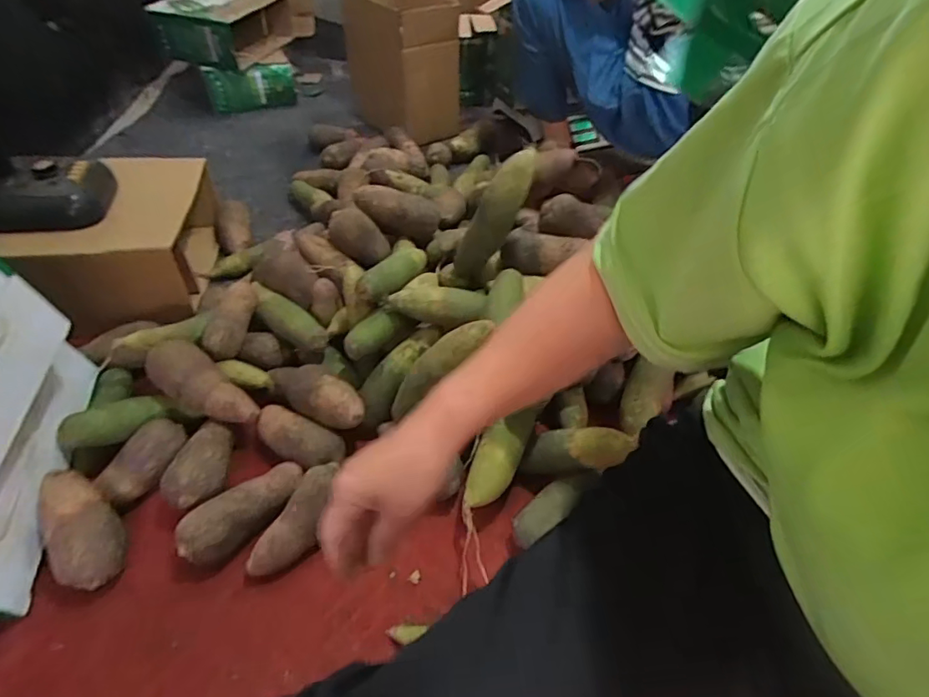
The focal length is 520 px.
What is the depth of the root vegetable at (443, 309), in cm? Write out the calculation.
Endpoints: (387, 299), (484, 313)
Physical size ≈ 14.3 cm
Apparent size = sqrt((484 - 387)^2 + (313 - 299)^2) = 98 px
Distance = focal length * physical size / apparent size = 520 * 14.3 / 98 = 75.9 cm
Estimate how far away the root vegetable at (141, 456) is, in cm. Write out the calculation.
Endpoints: (178, 423), (112, 503)
Physical size ≈ 14.2 cm
Apparent size = sqrt((178 - 112)^2 + (503 - 423)^2) = 104 px
Distance = focal length * physical size / apparent size = 520 * 14.2 / 104 = 71.0 cm
